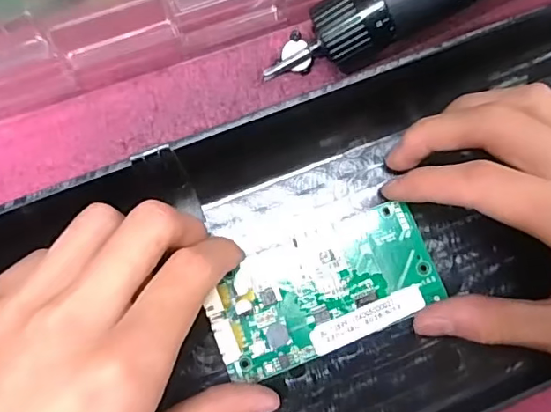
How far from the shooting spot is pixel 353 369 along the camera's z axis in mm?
226

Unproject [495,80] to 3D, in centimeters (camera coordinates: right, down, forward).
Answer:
(10.2, -5.9, 24.9)

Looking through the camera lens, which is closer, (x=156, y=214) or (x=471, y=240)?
(x=156, y=214)

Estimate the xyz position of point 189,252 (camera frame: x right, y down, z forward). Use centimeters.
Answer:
(-3.0, 1.6, 18.8)

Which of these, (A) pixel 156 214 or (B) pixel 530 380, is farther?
(B) pixel 530 380

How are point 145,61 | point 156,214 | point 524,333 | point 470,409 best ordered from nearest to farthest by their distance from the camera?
point 156,214
point 524,333
point 470,409
point 145,61

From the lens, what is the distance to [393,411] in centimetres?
22.5

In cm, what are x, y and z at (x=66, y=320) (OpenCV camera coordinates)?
(-6.2, 3.4, 16.2)

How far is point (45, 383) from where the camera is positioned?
15.4cm

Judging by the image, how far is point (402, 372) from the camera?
228 millimetres

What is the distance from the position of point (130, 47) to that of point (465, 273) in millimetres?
181

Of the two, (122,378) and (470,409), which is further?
(470,409)

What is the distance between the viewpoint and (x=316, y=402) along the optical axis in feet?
0.735

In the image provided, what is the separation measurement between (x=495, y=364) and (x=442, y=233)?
0.192 ft

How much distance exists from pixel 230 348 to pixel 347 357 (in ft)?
0.162

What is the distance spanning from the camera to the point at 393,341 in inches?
9.04

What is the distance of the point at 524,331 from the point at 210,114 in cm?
16.0

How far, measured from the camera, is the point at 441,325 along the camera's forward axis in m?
0.217

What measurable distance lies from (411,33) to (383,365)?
0.142m

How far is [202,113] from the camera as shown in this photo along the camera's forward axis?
24.8cm

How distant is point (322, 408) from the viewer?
0.734 feet

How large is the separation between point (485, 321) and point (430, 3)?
0.428 feet

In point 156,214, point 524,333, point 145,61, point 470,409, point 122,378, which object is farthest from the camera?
point 145,61
